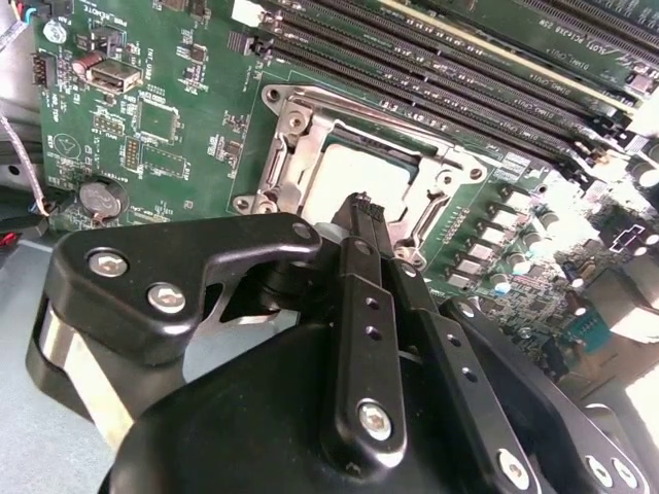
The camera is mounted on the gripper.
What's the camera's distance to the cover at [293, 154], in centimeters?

18

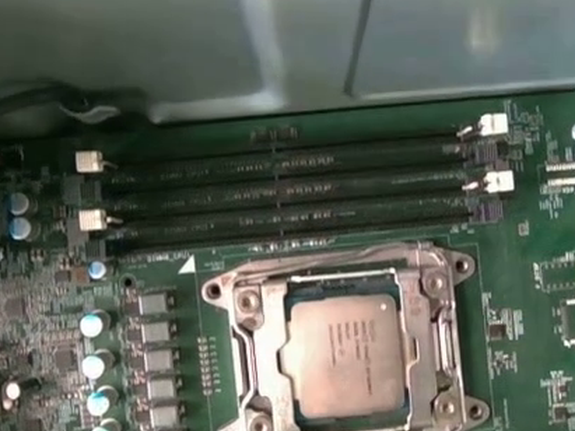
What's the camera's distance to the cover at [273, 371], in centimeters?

20

